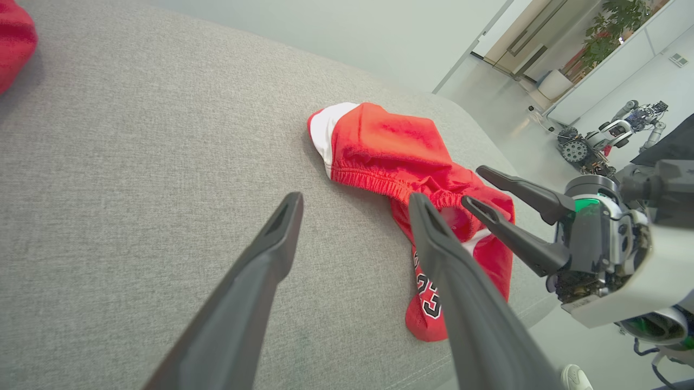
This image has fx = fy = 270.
1. camera to the shorts located at (x=390, y=146) distance pls
Use centimetres. Answer in a sentence.
The shorts located at (x=390, y=146) are at a depth of 23.4 cm.
2. Compute the depth of point (x=271, y=67) in camera coordinates. Use centimetres. Answer in a sentence.
Judging by eye, point (x=271, y=67) is 32.8 cm from the camera.
3. Report the depth value at point (x=490, y=366). Use centimetres. Answer in a sentence.
Point (x=490, y=366) appears at a camera distance of 5.1 cm.
4. Where along the depth axis is point (x=505, y=78), counting from the camera? Use centimetres. Answer in a sentence.
The z-distance from the camera to point (x=505, y=78) is 318.3 cm.
5. Tell me the distance between the camera and point (x=320, y=232). Use centimetres. Answer in a sentence.
Judging by eye, point (x=320, y=232) is 22.3 cm from the camera.
6. What distance is point (x=391, y=247) from the camera at? Use centimetres. Answer in a sentence.
Along the camera's viewing axis, point (x=391, y=247) is 25.6 cm out.
7. How far from the camera would you say point (x=103, y=298) is? Use centimetres. Answer in a sentence.
Point (x=103, y=298) lies at roughly 13.8 cm from the camera.
8. How far from the camera would you say point (x=271, y=233) is? Use centimetres. Answer in a sentence.
Point (x=271, y=233) is at a depth of 8.2 cm.
